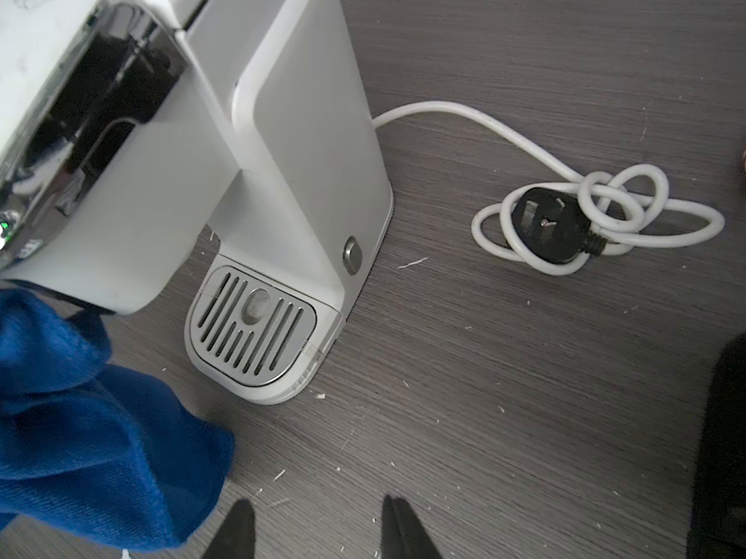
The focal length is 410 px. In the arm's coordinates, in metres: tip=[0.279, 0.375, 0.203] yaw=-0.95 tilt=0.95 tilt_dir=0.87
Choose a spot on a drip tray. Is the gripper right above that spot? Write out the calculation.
Drip tray: pixel (252, 329)
Spot straight below the gripper: (422, 504)
Offset right in the image ≈ -0.112 m
Offset up in the image ≈ 0.107 m
Image right, in the arm's axes = (cos(yaw), sin(yaw)) = (cos(-0.95), sin(-0.95)) = (0.582, -0.813)
Image up, in the arm's axes = (-sin(yaw), cos(yaw)) = (0.813, 0.582)
Move = offset right × image right + offset up × image up = -0.112 × (0.582, -0.813) + 0.107 × (0.813, 0.582) = (0.022, 0.153) m
New position = tip + move = (0.279, 0.375) + (0.022, 0.153) = (0.301, 0.528) m
Distance to move = √(0.022² + 0.153²) = 0.155 m
Lined up (within 0.02 m)? 0.155 ≥ 0.02, so no
